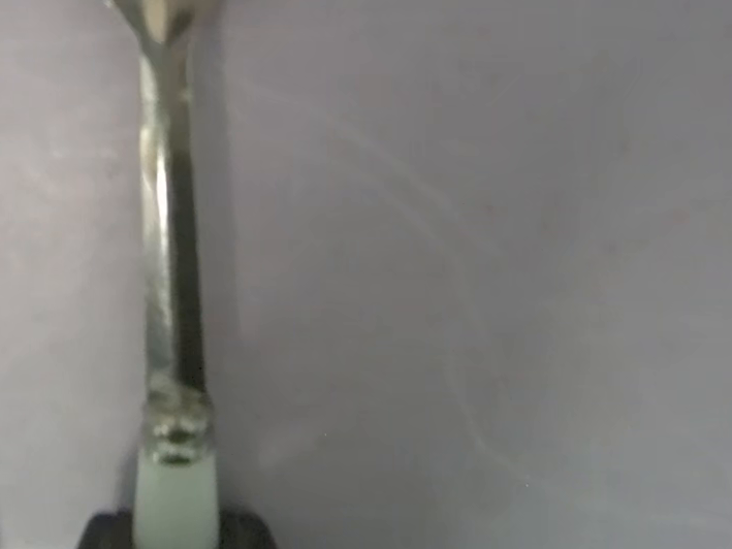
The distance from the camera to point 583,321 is 0.09 m.
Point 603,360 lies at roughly 0.09 m from the camera.
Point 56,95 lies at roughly 0.07 m from the camera.
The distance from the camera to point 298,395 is 0.09 m.
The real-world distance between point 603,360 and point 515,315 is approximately 0.01 m.
